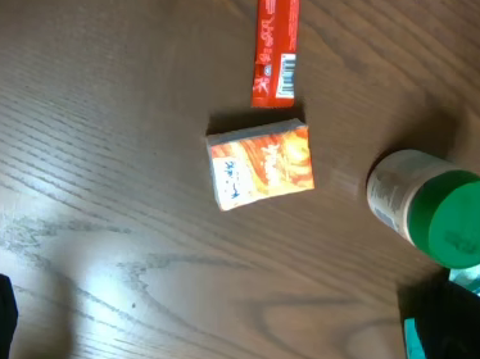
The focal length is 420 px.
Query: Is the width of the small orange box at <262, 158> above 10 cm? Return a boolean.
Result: false
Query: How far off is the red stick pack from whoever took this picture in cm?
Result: 30.4 cm
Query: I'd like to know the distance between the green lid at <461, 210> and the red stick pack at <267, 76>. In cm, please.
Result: 16.1 cm
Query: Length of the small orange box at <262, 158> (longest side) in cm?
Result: 7.2 cm
